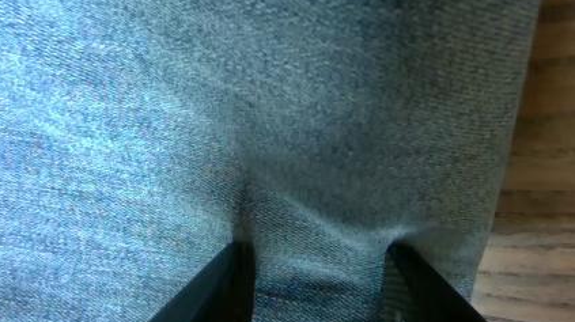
Prompt: What's the remaining forward stroke to the denim near column 207, row 45, in centimetres?
Response: 0.6

Prompt: Gripper-to-denim near column 207, row 45 alignment offset, please. I need it in centimetres.
Response: left: 2.0 and up: 4.8

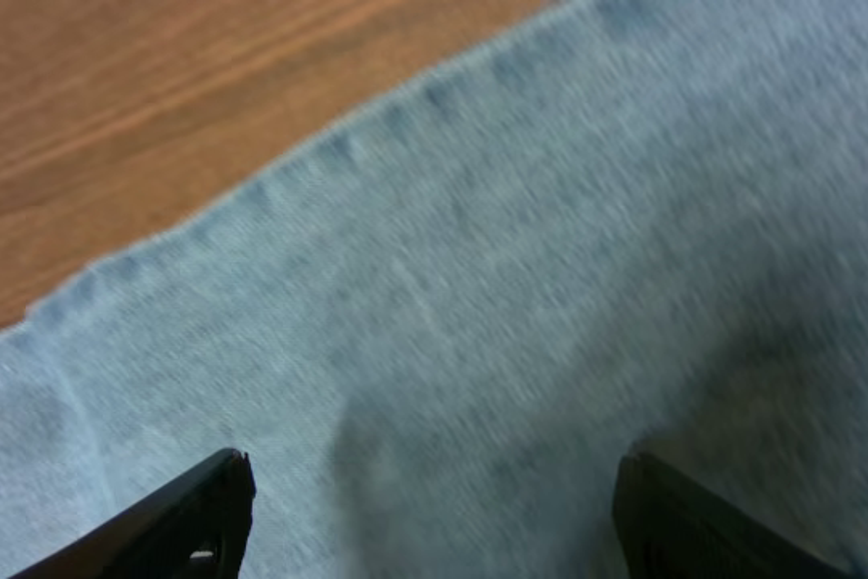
Prompt: What's the remaining forward stroke to the denim near column 595, row 254, in centimetres?
Response: 3.4

Prompt: Gripper-to-denim near column 595, row 254 alignment offset, please. I need it in centimetres.
Response: right: 3.5 and up: 3.1

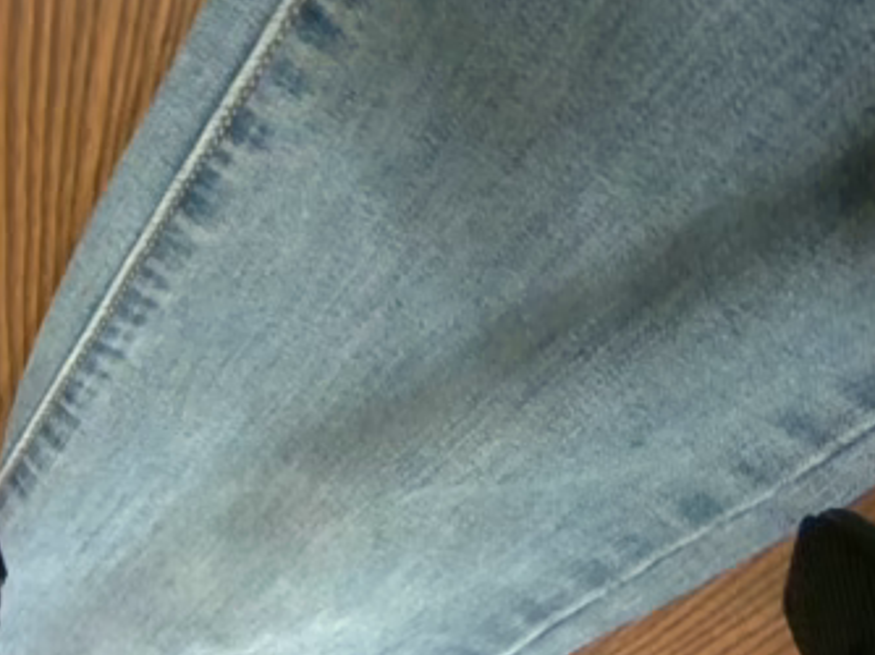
Prompt: What's the remaining forward stroke to the denim near column 682, row 142, in centimetres?
Response: 6.5

Prompt: Gripper-to-denim near column 682, row 142 alignment offset, please. I need it in centimetres.
Response: right: 4.8 and up: 2.7

